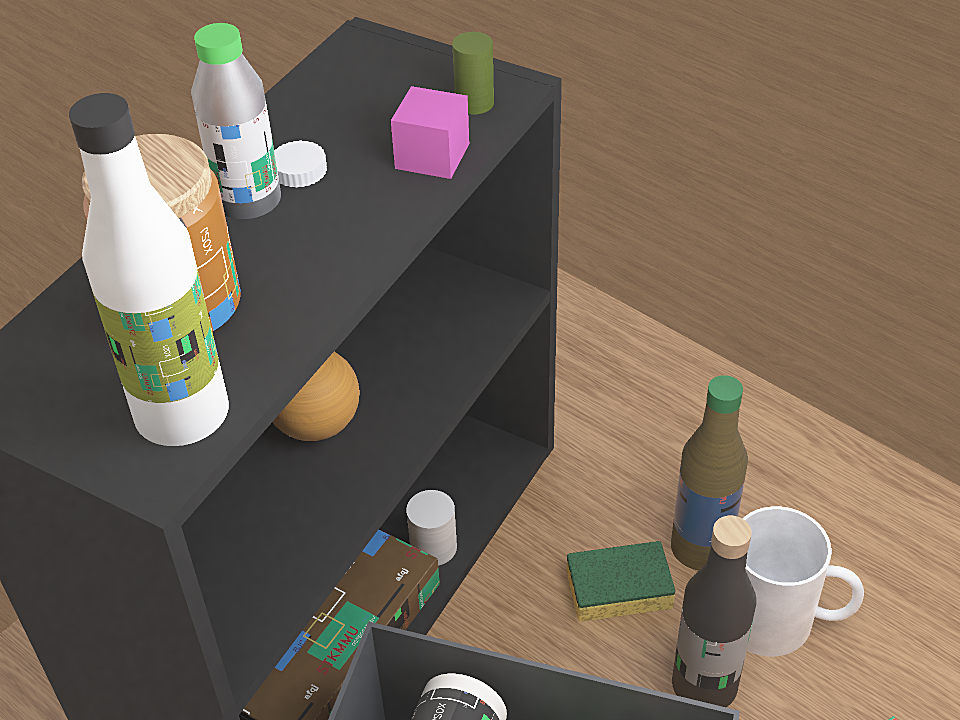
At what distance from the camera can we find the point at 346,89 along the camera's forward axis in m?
1.102

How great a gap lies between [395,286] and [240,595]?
35.6cm

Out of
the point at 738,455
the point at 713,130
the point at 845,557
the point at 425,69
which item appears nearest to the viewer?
the point at 425,69

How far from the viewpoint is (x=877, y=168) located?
2.946m

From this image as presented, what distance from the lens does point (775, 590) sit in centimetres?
118.5

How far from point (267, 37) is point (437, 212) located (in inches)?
98.96

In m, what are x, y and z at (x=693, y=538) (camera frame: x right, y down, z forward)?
(0.203, 0.170, 1.296)

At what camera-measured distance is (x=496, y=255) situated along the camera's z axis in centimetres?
126.5

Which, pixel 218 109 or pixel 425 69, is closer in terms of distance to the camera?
pixel 218 109

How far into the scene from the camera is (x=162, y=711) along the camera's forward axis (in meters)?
1.017

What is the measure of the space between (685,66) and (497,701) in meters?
2.411

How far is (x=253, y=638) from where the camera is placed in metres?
1.009

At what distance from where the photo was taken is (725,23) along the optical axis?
3351 millimetres

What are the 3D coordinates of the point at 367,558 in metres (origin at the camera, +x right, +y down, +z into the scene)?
(-0.106, 0.186, 1.278)

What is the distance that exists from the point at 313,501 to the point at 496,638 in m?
0.280

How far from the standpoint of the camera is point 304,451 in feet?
3.718

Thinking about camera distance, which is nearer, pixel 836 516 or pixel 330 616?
pixel 330 616
